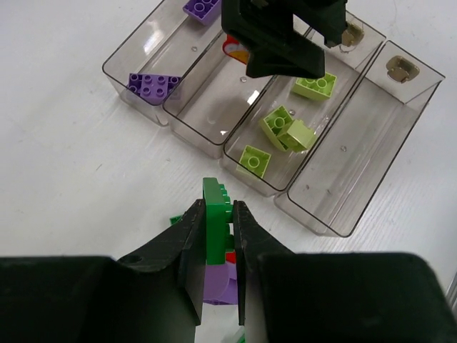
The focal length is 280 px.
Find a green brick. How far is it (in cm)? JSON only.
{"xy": [318, 89], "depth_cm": 35.3}
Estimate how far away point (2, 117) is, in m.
0.334
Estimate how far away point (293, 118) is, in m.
0.364
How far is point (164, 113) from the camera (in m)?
0.303
